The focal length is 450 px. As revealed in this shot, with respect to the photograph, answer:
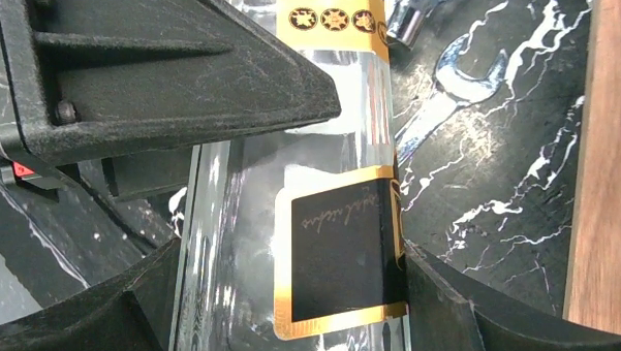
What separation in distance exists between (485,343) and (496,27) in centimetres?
30.9

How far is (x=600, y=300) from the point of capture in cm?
31.1

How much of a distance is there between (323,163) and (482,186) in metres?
0.242

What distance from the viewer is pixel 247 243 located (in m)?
0.121

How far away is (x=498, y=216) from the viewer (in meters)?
0.334

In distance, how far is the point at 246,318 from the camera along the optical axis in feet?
0.375

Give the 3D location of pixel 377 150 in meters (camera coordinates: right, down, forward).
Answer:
(0.019, -0.007, 0.129)

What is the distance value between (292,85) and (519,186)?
25.9 centimetres

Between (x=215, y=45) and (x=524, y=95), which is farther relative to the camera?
(x=524, y=95)

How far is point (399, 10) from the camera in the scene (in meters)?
0.282

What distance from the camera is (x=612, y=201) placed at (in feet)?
1.005

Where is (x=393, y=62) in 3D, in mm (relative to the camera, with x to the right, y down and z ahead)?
(62, -86, 344)

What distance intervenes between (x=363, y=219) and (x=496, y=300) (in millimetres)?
42

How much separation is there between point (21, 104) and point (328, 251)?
0.079 meters

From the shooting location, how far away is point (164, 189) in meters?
0.196

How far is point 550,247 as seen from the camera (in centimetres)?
32.7

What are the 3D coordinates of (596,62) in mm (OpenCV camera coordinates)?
(191, -76, 304)

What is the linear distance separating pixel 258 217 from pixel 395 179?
0.134 ft

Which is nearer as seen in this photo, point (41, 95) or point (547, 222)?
point (41, 95)

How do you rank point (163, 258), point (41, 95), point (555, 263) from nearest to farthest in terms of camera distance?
point (41, 95)
point (163, 258)
point (555, 263)

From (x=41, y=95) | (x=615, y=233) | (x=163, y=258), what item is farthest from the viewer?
(x=615, y=233)

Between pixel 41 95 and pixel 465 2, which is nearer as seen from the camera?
pixel 41 95

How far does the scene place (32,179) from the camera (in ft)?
0.389
